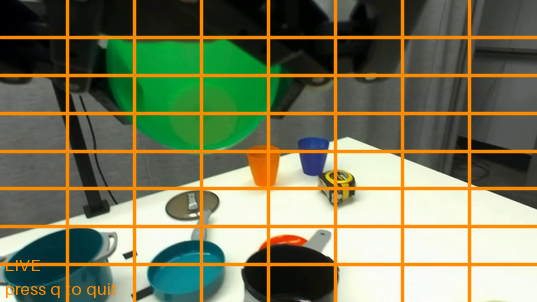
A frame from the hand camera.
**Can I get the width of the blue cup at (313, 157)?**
6.4 cm

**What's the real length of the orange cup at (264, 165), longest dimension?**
9.8 cm

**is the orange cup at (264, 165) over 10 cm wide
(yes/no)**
No

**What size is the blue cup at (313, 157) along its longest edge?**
9.5 cm

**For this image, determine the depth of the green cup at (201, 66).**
16.1 cm

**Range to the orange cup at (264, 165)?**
69.5 cm

